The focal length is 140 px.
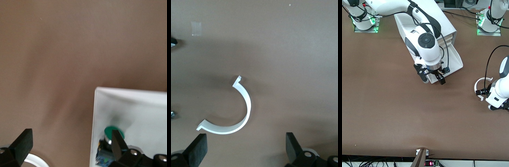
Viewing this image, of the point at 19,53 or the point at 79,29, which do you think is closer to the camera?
the point at 79,29

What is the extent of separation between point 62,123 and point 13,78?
7.19 inches

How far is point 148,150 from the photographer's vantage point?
28.2 cm

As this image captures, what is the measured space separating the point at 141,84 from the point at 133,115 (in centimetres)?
9.6

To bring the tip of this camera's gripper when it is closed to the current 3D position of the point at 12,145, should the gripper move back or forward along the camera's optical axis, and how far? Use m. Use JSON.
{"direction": "back", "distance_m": 0.049}

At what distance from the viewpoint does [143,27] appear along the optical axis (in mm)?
288

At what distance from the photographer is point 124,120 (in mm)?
257

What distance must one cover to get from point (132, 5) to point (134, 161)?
0.969ft

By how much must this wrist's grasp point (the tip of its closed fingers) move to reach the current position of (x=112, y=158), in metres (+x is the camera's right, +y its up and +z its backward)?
(0.063, -0.071, -0.072)

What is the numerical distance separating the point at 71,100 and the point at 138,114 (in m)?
0.169

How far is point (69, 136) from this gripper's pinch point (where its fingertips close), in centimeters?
23.5

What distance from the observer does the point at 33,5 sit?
1.025 feet

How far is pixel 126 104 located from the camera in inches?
9.58

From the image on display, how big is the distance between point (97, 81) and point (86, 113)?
0.296ft

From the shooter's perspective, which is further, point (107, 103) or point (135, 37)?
point (135, 37)

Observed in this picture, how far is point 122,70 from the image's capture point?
12.42 inches

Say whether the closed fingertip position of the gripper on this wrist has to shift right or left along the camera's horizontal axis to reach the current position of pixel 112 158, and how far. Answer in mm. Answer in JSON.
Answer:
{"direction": "right", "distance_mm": 63}

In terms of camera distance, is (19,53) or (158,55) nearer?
(158,55)

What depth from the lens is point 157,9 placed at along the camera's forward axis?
276 mm

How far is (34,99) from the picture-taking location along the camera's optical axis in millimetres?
369

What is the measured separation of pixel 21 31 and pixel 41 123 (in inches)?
9.99

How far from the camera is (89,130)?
36.5cm

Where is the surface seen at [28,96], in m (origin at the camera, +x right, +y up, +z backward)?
(-0.153, -0.036, -0.370)

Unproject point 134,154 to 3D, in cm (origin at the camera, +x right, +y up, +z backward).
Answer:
(3.8, -5.4, -10.1)

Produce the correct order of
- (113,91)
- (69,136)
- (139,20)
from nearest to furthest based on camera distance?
(113,91)
(139,20)
(69,136)

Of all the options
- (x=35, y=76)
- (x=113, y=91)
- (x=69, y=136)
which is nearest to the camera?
(x=113, y=91)

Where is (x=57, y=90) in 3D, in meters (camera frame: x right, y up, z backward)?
(-0.068, -0.020, -0.353)
